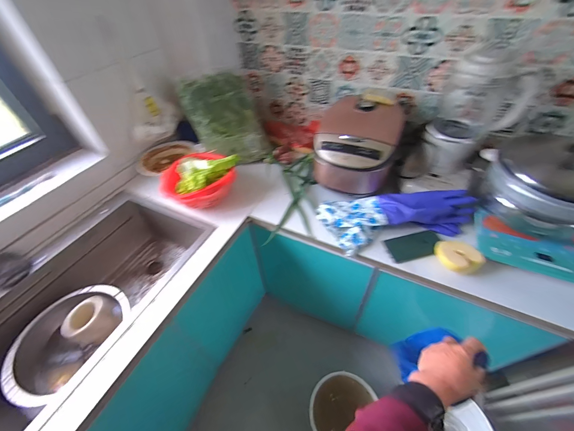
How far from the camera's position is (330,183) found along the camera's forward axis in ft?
2.72

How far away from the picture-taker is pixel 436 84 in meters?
0.84

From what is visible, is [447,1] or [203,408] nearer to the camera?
[447,1]

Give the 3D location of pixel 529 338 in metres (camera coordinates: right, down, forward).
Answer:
(0.878, 0.443, 0.904)

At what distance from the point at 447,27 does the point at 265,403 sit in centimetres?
169.3

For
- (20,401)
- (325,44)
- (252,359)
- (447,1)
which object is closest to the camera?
(20,401)

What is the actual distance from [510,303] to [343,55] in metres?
0.95

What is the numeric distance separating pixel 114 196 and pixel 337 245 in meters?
0.84

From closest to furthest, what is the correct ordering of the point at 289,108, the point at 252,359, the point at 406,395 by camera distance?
the point at 406,395
the point at 289,108
the point at 252,359

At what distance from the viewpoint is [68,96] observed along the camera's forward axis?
0.79 metres

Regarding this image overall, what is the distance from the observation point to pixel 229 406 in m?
1.20

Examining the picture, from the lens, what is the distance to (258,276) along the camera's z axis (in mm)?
1211

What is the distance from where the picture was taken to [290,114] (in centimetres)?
118.2

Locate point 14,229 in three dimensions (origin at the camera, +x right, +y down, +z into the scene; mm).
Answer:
(-786, 41, 721)

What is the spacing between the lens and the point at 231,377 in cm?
125.3

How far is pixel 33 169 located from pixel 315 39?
1092mm

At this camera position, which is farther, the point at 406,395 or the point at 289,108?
the point at 289,108

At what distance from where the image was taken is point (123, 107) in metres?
0.91

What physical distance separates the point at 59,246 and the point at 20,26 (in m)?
0.61

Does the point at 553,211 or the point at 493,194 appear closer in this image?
the point at 553,211

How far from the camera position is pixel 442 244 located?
0.68m

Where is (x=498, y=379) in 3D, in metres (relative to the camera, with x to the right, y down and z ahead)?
(0.881, 0.681, 1.042)

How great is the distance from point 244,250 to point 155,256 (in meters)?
0.35
